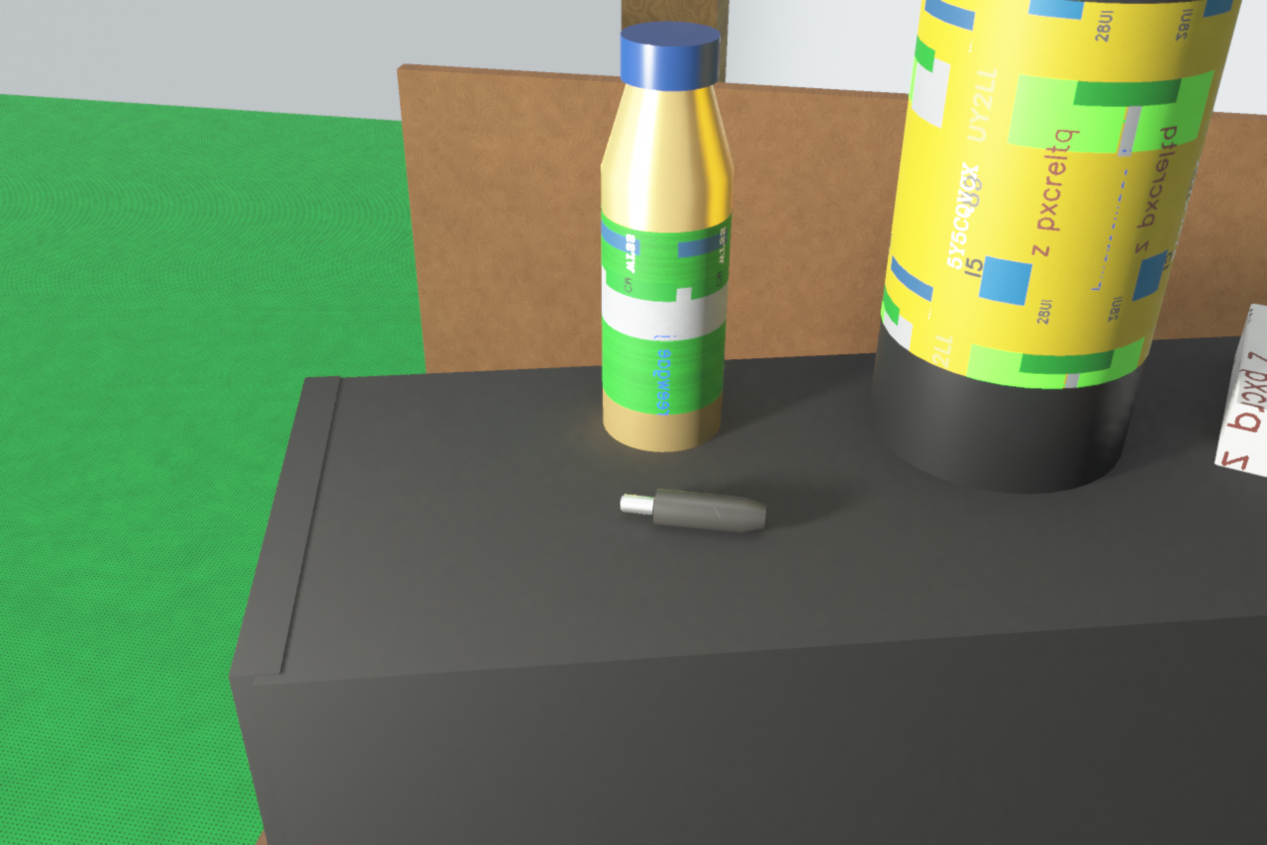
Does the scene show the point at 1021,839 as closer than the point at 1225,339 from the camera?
Yes

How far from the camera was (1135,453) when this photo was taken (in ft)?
1.352

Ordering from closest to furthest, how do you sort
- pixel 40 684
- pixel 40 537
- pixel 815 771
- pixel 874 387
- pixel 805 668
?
1. pixel 805 668
2. pixel 815 771
3. pixel 874 387
4. pixel 40 684
5. pixel 40 537

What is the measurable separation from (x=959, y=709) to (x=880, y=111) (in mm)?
825

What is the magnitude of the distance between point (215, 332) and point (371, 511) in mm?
3198

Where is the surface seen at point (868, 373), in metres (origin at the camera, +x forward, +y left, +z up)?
(0.459, -0.090, 0.019)

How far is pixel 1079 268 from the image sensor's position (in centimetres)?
34.9

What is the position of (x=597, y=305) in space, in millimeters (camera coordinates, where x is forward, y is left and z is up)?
(1233, 37, 121)

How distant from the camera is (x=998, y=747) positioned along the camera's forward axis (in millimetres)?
358

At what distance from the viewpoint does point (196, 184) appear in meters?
4.357

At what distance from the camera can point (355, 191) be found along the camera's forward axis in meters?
4.308

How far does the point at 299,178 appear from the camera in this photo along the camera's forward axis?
441.5 centimetres

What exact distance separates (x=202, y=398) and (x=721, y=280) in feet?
9.545

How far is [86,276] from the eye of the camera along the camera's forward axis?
145.03 inches

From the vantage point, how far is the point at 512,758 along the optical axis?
13.35 inches

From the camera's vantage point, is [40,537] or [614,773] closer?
[614,773]

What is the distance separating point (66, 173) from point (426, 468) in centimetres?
462.2
